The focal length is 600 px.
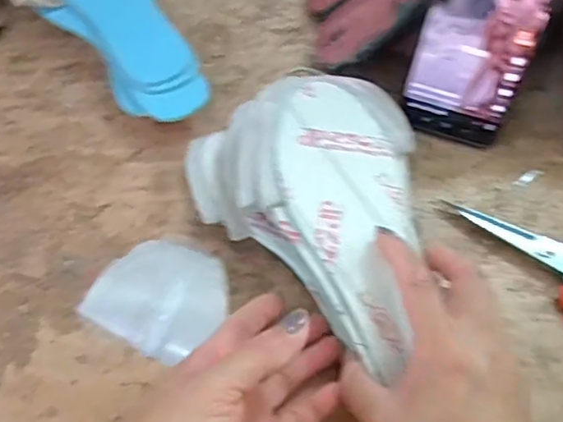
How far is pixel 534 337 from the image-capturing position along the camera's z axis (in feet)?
1.24

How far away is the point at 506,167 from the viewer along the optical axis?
0.45 metres

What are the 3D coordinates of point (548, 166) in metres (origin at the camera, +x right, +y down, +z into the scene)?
(0.197, -0.033, 0.445)

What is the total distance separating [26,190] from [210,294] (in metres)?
0.17

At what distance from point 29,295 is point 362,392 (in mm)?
226

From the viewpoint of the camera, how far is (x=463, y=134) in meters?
0.45

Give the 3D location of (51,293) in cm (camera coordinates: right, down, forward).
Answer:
(-15.1, 5.4, 39.3)

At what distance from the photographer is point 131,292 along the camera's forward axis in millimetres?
382

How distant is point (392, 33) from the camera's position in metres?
0.44

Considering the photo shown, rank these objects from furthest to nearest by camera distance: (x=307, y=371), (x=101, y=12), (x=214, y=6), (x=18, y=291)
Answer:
1. (x=214, y=6)
2. (x=101, y=12)
3. (x=18, y=291)
4. (x=307, y=371)

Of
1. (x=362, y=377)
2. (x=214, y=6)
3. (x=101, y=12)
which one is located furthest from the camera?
(x=214, y=6)

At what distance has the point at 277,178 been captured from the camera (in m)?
0.37

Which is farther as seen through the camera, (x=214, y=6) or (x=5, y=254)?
(x=214, y=6)

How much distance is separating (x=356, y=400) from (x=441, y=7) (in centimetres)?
26.3

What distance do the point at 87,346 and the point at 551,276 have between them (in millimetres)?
304

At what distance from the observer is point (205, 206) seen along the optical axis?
404 mm

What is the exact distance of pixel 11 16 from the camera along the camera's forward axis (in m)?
0.52

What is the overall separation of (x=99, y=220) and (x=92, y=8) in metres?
0.18

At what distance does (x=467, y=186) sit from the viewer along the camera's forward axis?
438 millimetres

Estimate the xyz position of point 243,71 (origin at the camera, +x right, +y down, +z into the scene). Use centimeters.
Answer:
(-3.1, -11.4, 49.2)

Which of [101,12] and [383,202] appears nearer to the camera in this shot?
[383,202]

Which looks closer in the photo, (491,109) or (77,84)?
(491,109)

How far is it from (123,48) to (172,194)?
0.402ft
